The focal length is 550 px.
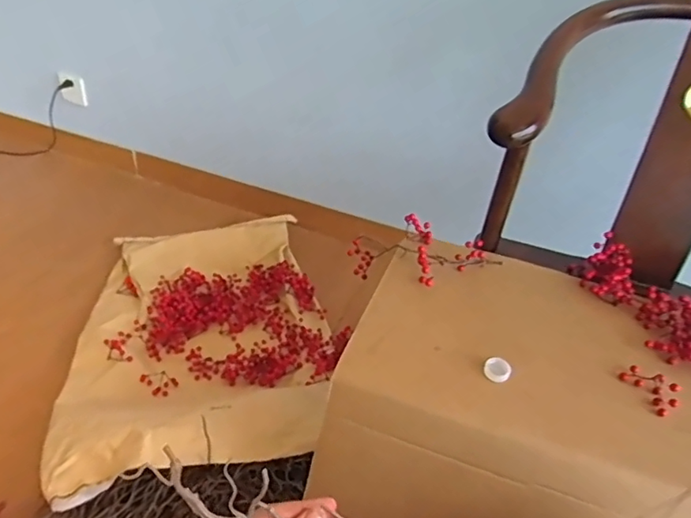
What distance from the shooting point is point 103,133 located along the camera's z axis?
66.41 inches

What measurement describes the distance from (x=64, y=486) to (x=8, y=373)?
72.3 centimetres

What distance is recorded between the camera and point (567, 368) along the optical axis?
2.390ft

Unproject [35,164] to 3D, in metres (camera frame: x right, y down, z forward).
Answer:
(-0.964, -0.294, 1.717)

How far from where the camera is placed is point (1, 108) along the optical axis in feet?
5.82

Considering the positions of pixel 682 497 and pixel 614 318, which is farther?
pixel 614 318

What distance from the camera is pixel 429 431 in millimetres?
676

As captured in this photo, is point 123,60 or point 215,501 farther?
point 123,60

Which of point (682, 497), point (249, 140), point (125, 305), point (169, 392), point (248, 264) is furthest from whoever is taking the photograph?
point (249, 140)

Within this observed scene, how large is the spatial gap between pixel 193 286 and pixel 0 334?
0.50 meters

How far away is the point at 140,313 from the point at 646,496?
3.319 ft

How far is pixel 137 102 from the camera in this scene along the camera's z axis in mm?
1609

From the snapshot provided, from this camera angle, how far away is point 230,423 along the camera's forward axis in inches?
35.13

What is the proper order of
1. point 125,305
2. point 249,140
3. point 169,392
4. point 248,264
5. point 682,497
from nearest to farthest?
point 682,497 → point 169,392 → point 125,305 → point 248,264 → point 249,140

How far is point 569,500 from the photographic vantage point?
0.64 m

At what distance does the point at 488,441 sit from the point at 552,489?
0.09 m

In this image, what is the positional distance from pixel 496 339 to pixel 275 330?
25.84 inches

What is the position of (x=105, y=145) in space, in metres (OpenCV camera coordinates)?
(-0.743, -0.351, 1.704)

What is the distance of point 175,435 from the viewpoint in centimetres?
82.5

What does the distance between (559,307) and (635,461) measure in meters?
0.24

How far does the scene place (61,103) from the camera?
5.400 feet

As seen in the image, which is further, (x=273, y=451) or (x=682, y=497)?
(x=273, y=451)

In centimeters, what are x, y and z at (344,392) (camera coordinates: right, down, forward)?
(-0.1, 17.1, 69.7)
